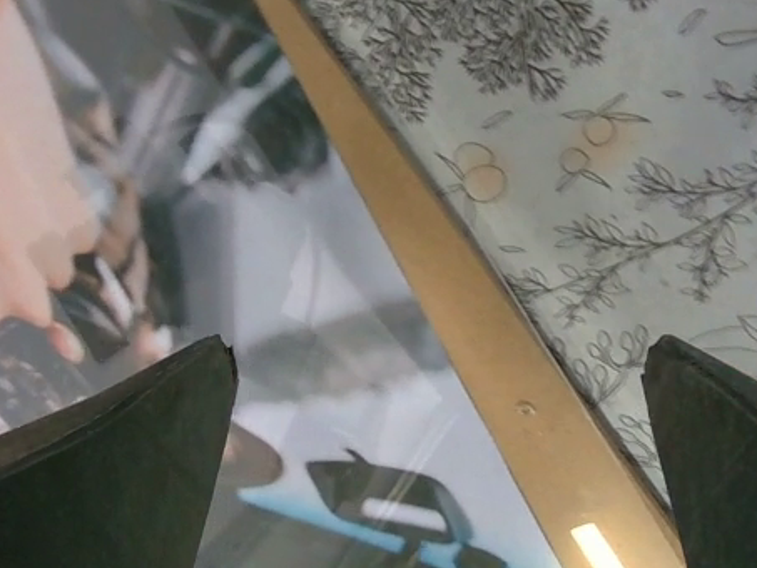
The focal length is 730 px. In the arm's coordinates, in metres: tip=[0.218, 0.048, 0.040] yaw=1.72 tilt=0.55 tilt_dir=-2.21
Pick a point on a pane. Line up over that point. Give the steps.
Pane: pixel (47, 196)
Where the gripper would land: (495, 272)
Gap right in the image ≈ -0.150 m
Gap up in the image ≈ -0.002 m
Image right, in the arm's axes = (cos(yaw), sin(yaw)) = (cos(1.72), sin(1.72)) = (-0.149, 0.989)
Image up, in the arm's axes = (-sin(yaw), cos(yaw)) = (-0.989, -0.149)
Move = gap right × image right + gap up × image up = -0.150 × (-0.149, 0.989) + (-0.002) × (-0.989, -0.149) = (0.024, -0.148) m
Target = tip + move = (0.218, 0.048) + (0.024, -0.148) = (0.242, -0.100) m
Distance to move = √(0.024² + (-0.148)²) = 0.150 m
Lined up before moving (within 0.02 m)? 0.150 ≥ 0.02, so no
